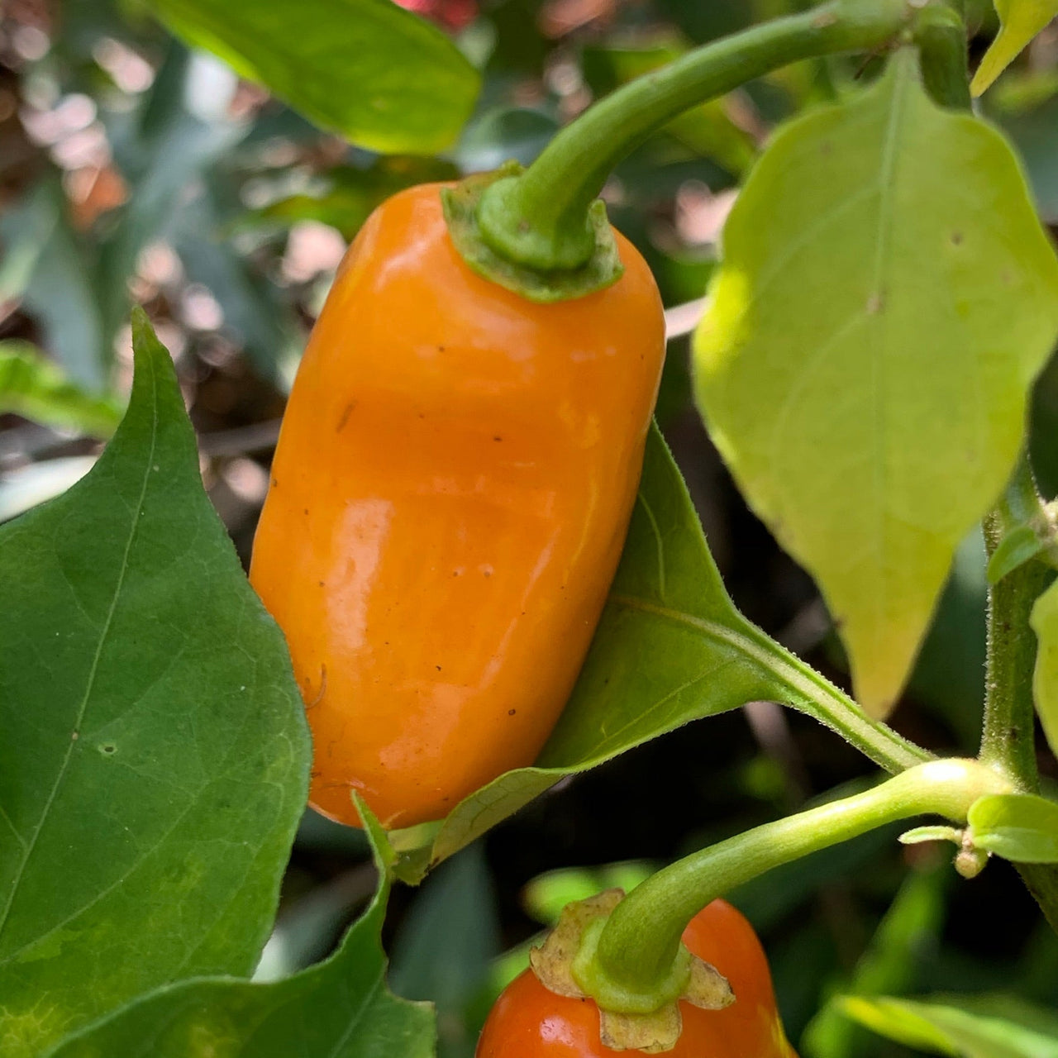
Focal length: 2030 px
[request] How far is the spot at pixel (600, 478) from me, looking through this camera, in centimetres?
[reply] The z-distance from the camera to the spot at pixel (600, 478) is 14.2 cm.
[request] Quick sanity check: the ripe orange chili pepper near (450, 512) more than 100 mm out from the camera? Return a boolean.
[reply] true
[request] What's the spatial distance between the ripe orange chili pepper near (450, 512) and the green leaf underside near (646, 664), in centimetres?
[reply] Measured in 3D, the distance from the ripe orange chili pepper near (450, 512) to the green leaf underside near (646, 664) is 2.1 cm.
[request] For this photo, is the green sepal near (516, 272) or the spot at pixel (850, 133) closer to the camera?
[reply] Between the green sepal near (516, 272) and the spot at pixel (850, 133), the one that comes first in depth is the spot at pixel (850, 133).
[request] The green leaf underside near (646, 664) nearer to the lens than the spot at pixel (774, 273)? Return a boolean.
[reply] false
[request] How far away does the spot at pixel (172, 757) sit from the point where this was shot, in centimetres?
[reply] The distance between the lens and the spot at pixel (172, 757) is 13.3 cm.
